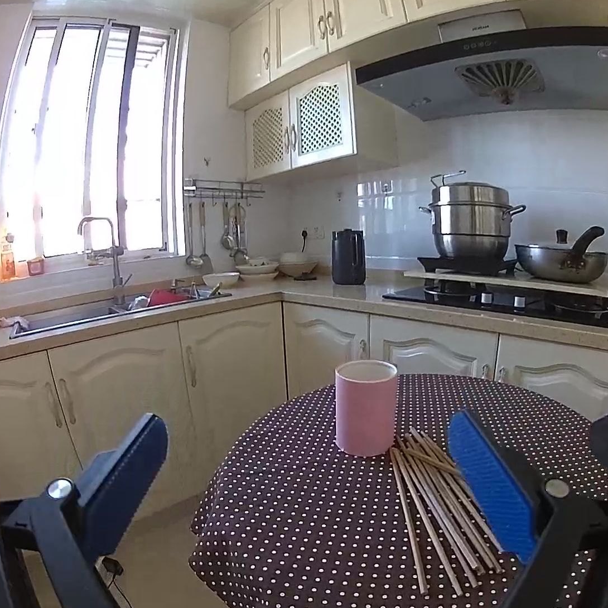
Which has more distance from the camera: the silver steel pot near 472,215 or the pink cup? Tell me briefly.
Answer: Farther: the silver steel pot
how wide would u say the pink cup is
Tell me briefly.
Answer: Around 7.6 centimetres across.
